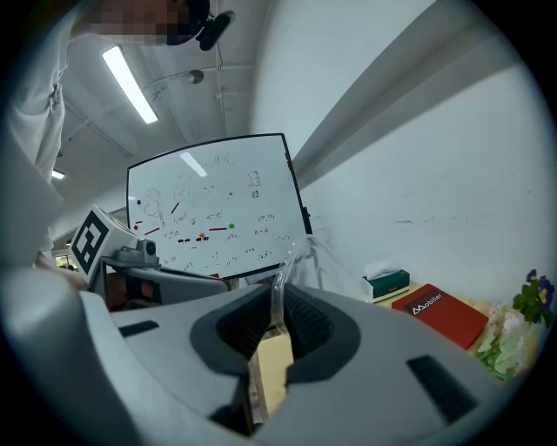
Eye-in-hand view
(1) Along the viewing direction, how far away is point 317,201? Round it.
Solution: Depth: 94 cm.
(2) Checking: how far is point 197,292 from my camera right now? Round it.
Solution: I'd estimate 11 cm.
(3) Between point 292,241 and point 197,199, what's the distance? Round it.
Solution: Around 62 cm, point to point.
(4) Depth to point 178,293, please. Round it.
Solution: Depth: 10 cm.
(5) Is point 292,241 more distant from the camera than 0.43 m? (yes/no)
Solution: yes
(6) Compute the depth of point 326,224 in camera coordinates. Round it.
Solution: It's roughly 88 cm from the lens.
